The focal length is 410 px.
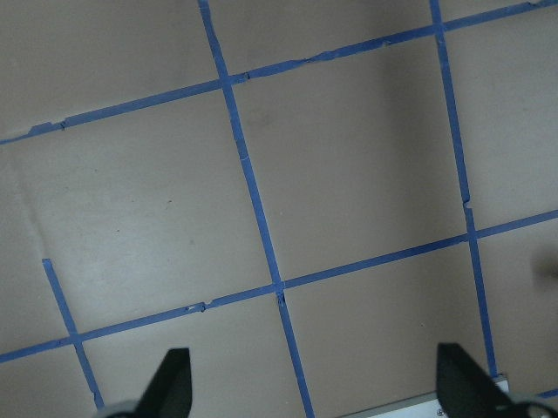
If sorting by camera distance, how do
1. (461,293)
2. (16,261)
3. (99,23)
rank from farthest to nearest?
1. (461,293)
2. (16,261)
3. (99,23)

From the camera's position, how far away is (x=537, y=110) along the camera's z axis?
1.516 feet

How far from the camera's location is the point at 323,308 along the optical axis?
49.1 cm

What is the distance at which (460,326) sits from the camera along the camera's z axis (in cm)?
50.6

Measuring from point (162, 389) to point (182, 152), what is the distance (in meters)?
0.36

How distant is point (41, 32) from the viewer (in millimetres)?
418

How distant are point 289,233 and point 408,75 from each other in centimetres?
22.1

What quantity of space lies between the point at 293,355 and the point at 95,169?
0.32m

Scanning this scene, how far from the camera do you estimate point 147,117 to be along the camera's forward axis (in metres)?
0.44

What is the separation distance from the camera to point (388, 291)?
491 millimetres

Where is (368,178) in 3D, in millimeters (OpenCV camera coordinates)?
(100, -35, 465)

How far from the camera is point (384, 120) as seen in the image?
0.45 m

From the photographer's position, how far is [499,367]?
520mm

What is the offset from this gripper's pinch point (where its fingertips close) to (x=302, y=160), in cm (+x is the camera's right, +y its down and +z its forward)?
(1.2, -11.2, 29.7)

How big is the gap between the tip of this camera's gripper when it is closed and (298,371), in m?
0.37

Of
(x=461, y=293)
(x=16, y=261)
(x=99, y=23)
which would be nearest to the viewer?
(x=99, y=23)

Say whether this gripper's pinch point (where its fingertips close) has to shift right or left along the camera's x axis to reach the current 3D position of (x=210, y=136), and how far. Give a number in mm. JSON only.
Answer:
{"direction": "left", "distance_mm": 89}

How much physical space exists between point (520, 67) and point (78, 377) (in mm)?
629

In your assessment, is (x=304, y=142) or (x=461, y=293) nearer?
(x=304, y=142)

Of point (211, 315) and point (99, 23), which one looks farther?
point (211, 315)

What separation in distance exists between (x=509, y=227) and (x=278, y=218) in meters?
0.28

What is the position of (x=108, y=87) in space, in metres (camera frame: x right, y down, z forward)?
(-0.183, -0.130, 0.431)

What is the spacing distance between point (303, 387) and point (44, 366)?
31.5cm

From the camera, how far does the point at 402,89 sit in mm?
449

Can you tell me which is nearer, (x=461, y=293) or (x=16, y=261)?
(x=16, y=261)

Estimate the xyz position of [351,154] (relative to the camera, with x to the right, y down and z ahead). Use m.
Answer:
(0.080, -0.062, 0.459)

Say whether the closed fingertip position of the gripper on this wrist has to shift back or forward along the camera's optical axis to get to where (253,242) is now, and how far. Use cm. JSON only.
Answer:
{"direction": "forward", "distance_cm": 31.1}
